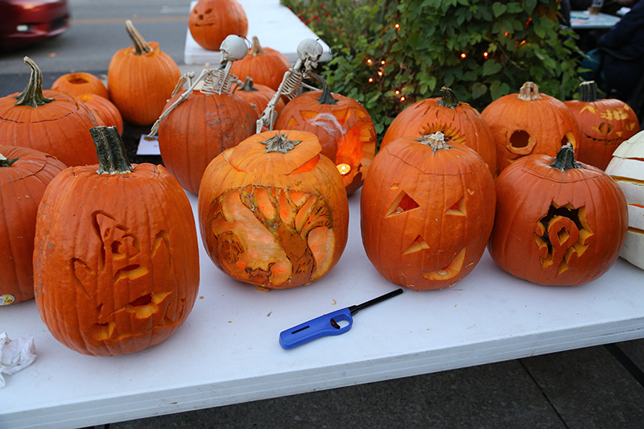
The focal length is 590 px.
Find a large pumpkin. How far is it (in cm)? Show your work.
Pixel: (114, 253)
Opposite edges: (113, 353), (114, 128)
Apparent span = sqrt((114 - 113)^2 + (353 - 128)^2) = 225 px
True span ≈ 35.6 cm
Depth = focal length * true span / apparent span = 590 * 35.6 / 225 = 93.4 cm
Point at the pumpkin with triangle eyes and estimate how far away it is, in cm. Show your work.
Pixel: (426, 212)
Opposite edges: (416, 289), (439, 131)
Apparent span = sqrt((439 - 416)^2 + (289 - 131)^2) = 160 px
True span ≈ 29.5 cm
Depth = focal length * true span / apparent span = 590 * 29.5 / 160 = 108.8 cm
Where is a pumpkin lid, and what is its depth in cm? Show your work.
Pixel: (275, 152)
Opposite edges: (224, 157), (321, 148)
Apparent span = sqrt((321 - 224)^2 + (157 - 148)^2) = 97 px
True span ≈ 18.1 cm
Depth = focal length * true span / apparent span = 590 * 18.1 / 97 = 110.1 cm
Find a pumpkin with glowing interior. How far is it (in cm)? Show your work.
Pixel: (274, 211)
Opposite edges: (266, 132), (283, 288)
Apparent span = sqrt((283 - 266)^2 + (288 - 132)^2) = 157 px
True span ≈ 29.2 cm
Depth = focal length * true span / apparent span = 590 * 29.2 / 157 = 109.7 cm
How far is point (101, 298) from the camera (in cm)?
93.4
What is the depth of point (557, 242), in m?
1.123
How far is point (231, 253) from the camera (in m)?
1.124
